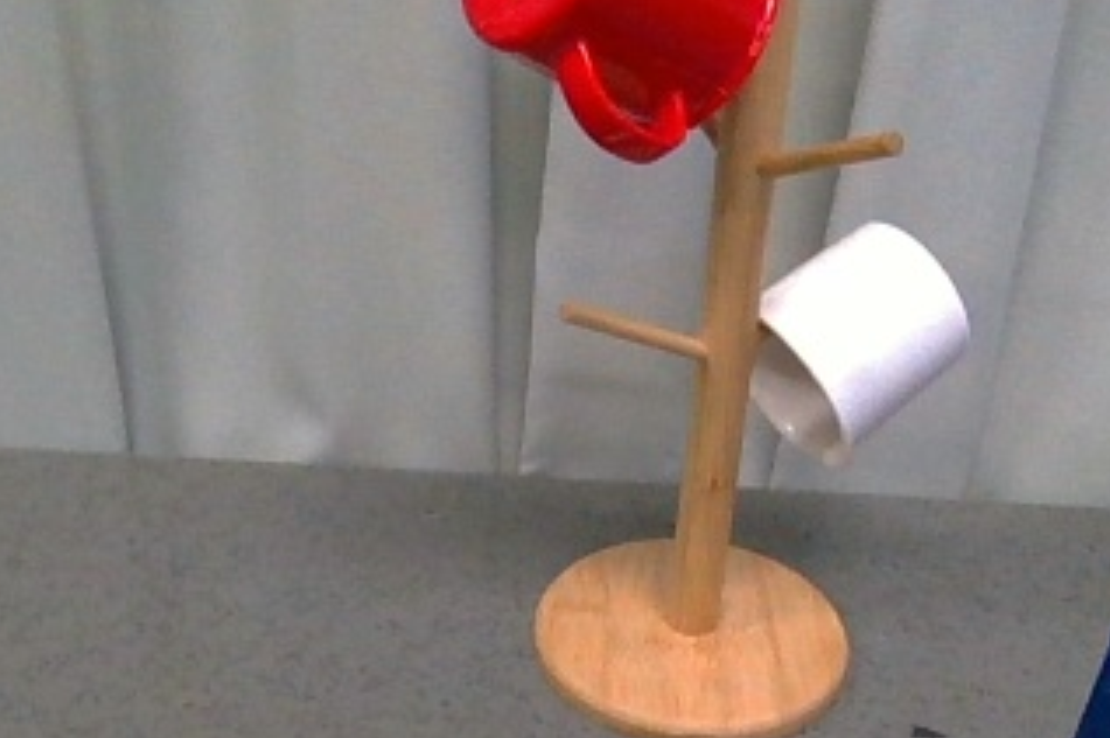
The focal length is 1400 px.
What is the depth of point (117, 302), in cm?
65.8
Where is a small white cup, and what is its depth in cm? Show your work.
Location: (866, 327)
Edge pixels: (763, 415), (933, 259)
Size in pixels = sqrt((933 - 763)**2 + (415 - 259)**2) = 231 px
True size ~ 8.7 cm
Distance = focal length * true size / size in pixels = 1400 * 8.7 / 231 = 52.7 cm
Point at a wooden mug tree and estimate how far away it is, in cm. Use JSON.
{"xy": [688, 641], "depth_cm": 56.8}
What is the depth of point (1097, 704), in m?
0.328
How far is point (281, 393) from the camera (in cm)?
67.7
